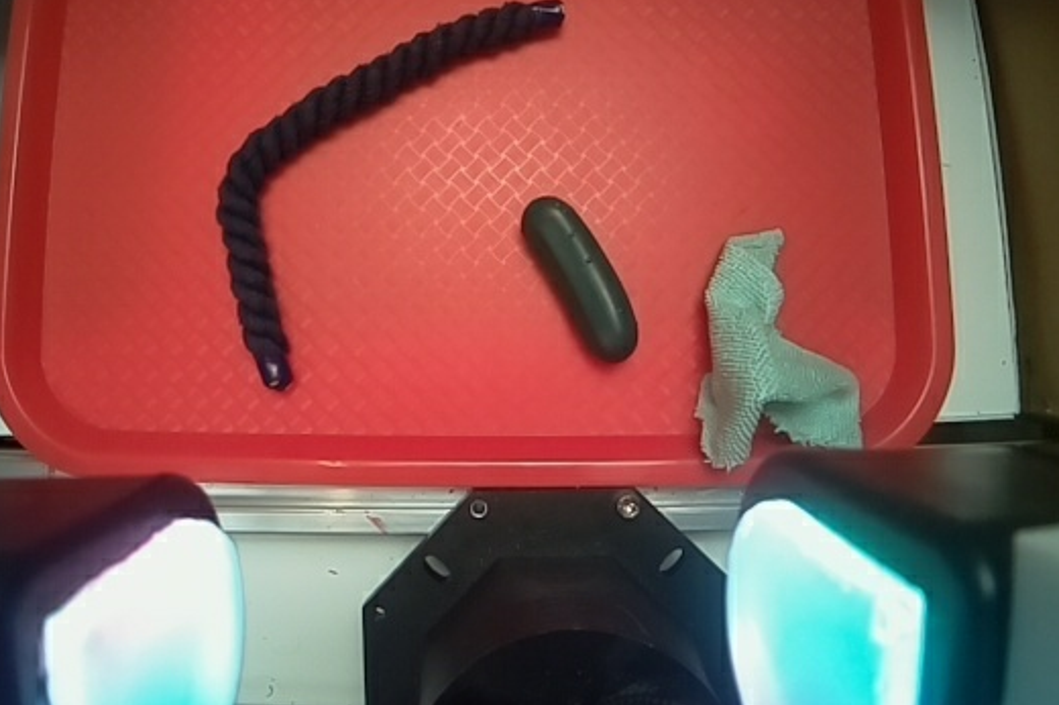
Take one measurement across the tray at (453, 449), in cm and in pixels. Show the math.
Actual span ≈ 41.7 cm
Edge pixels: (1, 147), (935, 147)
Apparent span = 935 - 1 = 934 px
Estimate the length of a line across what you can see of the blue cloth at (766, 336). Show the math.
Actual span ≈ 8.3 cm
Edge pixels: (749, 235), (783, 434)
Apparent span = √((783 - 749)² + (434 - 235)²) = 202 px
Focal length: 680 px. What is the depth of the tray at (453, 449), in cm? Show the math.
Distance = focal length · actual span / apparent span = 680 · 41.7 / 934 = 30.4 cm
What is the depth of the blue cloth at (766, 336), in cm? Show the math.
Distance = focal length · actual span / apparent span = 680 · 8.3 / 202 = 27.9 cm
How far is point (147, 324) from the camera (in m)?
0.299
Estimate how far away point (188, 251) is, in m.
0.302
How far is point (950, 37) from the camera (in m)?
0.300
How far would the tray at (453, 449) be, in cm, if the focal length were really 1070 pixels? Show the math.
Distance = focal length · actual span / apparent span = 1070 · 41.7 / 934 = 47.8 cm
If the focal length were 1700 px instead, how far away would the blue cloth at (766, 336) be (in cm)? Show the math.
Distance = focal length · actual span / apparent span = 1700 · 8.3 / 202 = 69.9 cm
